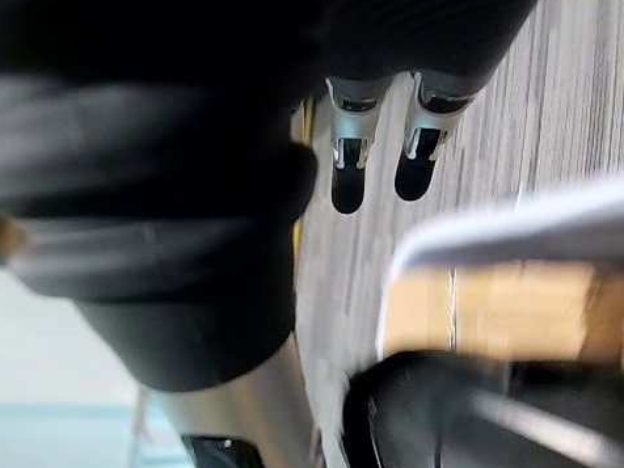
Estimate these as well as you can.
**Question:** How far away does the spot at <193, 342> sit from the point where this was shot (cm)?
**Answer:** 6.3 centimeters.

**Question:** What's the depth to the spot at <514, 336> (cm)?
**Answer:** 17.6 centimeters.

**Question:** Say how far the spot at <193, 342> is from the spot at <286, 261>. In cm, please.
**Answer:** 2.0 centimeters.

